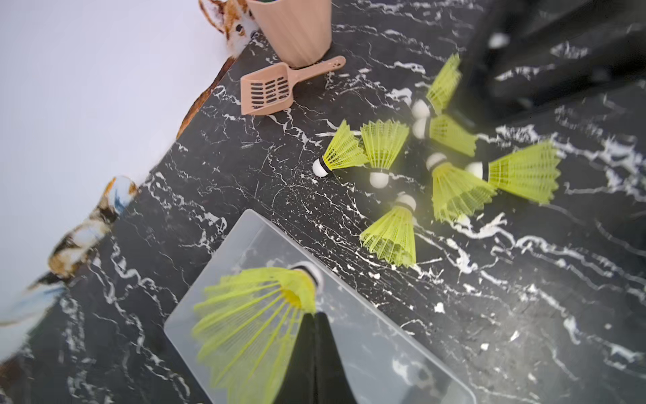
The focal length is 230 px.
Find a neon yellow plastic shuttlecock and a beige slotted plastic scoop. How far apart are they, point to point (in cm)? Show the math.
Neon yellow plastic shuttlecock: pixel (389, 237), depth ≈ 27.8 cm
Beige slotted plastic scoop: pixel (267, 85), depth ≈ 43.3 cm
Offset across the image ≈ 30.8 cm
Depth offset = 43.3 - 27.8 = 15.5 cm
Distance = √(offset across the image² + depth offset²) = √(30.8² + 15.5²) = 34.5 cm
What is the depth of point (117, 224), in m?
0.419
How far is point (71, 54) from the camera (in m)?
0.323
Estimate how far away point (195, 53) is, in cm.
45.1
